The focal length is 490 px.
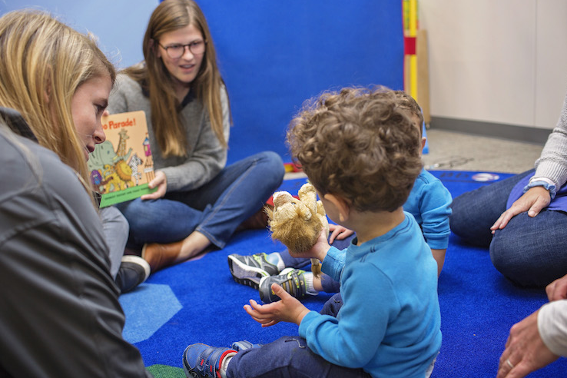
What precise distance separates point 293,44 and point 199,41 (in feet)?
3.45

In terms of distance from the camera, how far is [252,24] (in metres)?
2.63

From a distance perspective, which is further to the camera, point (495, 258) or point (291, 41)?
point (291, 41)

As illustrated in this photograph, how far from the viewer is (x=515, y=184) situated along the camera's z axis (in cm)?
149

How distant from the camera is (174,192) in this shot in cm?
192

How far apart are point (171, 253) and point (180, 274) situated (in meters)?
0.10

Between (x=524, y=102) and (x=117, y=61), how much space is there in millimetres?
2507

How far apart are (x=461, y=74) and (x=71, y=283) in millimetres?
3189

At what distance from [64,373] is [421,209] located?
892mm

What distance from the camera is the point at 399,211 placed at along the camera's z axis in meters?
0.78

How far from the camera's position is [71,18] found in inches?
85.4

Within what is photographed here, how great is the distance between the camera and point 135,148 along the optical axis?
1.72m

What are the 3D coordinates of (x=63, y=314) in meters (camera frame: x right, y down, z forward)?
(-0.24, 0.14, 0.55)

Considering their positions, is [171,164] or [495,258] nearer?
[495,258]

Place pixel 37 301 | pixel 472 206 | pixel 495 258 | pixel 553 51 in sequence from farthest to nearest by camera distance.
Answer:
pixel 553 51, pixel 472 206, pixel 495 258, pixel 37 301

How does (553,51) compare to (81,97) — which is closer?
(81,97)

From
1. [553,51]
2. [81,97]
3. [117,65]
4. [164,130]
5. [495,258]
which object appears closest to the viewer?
[81,97]

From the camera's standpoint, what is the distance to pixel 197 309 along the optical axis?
4.49 feet

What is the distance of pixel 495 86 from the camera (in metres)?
3.01

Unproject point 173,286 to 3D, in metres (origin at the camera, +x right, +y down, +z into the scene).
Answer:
(-0.34, 0.31, 1.53)

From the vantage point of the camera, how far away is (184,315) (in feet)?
4.40

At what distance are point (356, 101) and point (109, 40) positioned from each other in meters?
1.88

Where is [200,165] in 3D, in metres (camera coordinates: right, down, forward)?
(-0.32, -0.09, 1.91)
